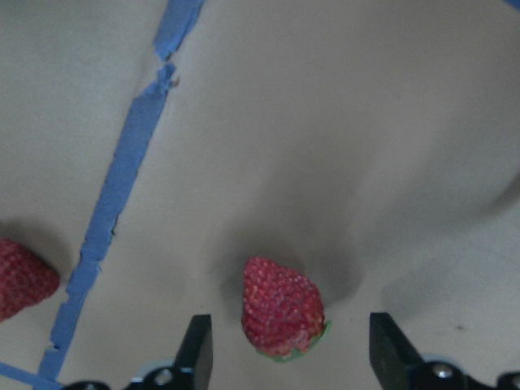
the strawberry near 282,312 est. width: 0.028 m.
